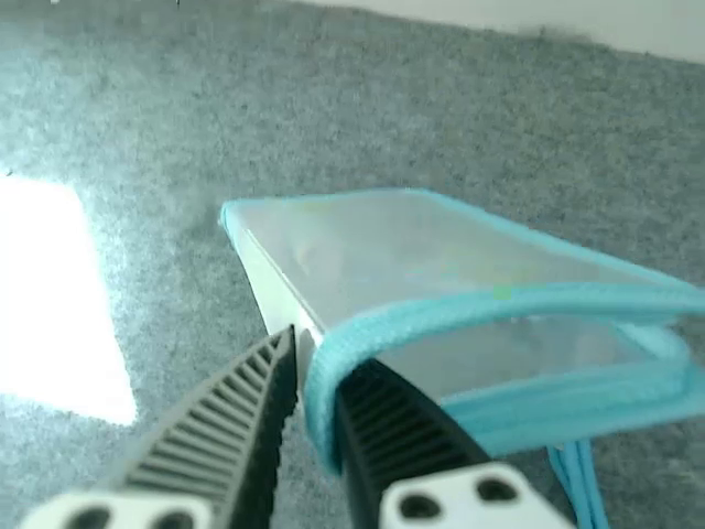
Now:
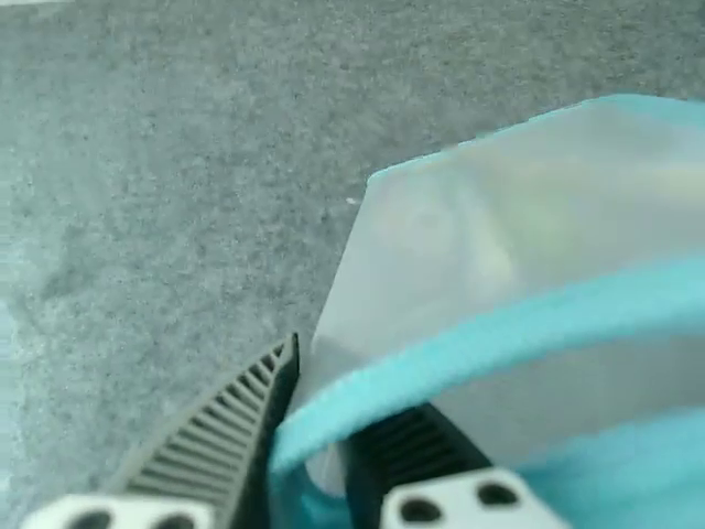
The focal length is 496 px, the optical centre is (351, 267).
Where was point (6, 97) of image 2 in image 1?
[215, 73]
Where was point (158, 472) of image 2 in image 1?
on the gripper
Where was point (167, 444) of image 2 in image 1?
on the gripper
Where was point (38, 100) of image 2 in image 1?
[242, 86]
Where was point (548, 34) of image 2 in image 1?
out of view
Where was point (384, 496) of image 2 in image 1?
on the gripper
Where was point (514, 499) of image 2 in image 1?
on the gripper
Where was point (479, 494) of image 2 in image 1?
on the gripper
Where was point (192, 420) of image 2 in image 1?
on the gripper
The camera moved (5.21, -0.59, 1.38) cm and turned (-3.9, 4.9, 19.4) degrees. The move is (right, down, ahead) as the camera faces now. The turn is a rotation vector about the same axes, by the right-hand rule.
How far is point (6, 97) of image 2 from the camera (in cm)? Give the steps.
Match in image 1: (215, 73)
Lens distortion: small
Without the rotation = (215, 73) rotated by (3.9, -4.9, -19.4) degrees = (98, 94)
Parallax in x = 98 - 6 = 92 px
Pixels from centre = 98 - 351 = -253 px
Depth = (focal length × move right - pixels from centre × move ahead) / parallax = (496 × 5.21 - (-253) × 1.38) / 92 = (2584.16 - (-349.14)) / 92 = 2933.3 / 92 = 31.9 cm
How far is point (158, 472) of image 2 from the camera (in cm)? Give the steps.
Match in image 1: it moves with the camera, so can't triangulate
Depth ≈ 8.2 cm
